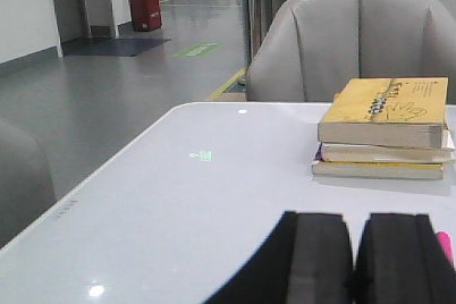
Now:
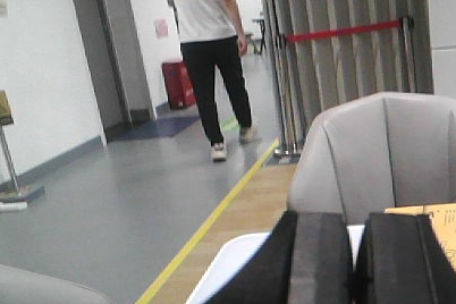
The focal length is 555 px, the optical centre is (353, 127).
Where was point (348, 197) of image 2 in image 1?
[312, 88]
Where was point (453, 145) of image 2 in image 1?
[427, 43]
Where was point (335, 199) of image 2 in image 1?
[298, 86]
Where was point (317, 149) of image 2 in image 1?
[283, 31]
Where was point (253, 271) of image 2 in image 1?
on the gripper
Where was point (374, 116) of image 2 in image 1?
[347, 6]
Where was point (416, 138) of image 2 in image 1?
[389, 34]
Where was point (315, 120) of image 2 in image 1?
[284, 4]
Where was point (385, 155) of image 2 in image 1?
[354, 50]
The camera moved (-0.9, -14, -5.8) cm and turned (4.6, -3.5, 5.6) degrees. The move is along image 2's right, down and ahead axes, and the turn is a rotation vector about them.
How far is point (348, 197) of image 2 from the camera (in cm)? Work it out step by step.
Match in image 1: (312, 88)
Lens distortion: small
Without the rotation = (312, 88) rotated by (-4.6, 3.5, -5.6) degrees = (345, 135)
Shift in y = 135 - 197 = -62 px
Pixels from centre = 135 - 127 = 8 px
Depth = (focal length × move down - pixels from centre × move ahead) / shift = (555 × (-14) - 8 × (-5.8)) / (-62) = (-7770 - (-46.4)) / (-62) = -7723.6 / (-62) = 124.6 cm
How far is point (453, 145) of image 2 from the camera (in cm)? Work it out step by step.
Match in image 1: (427, 43)
Lens distortion: small
Without the rotation = (427, 43) rotated by (-4.6, 3.5, -5.6) degrees = (455, 79)
Shift in y = 79 - 145 = -66 px
Pixels from centre = 79 - 127 = -48 px
Depth = (focal length × move down - pixels from centre × move ahead) / shift = (555 × (-14) - (-48) × (-5.8)) / (-66) = (-7770 - 278.4) / (-66) = -8048.4 / (-66) = 121.9 cm
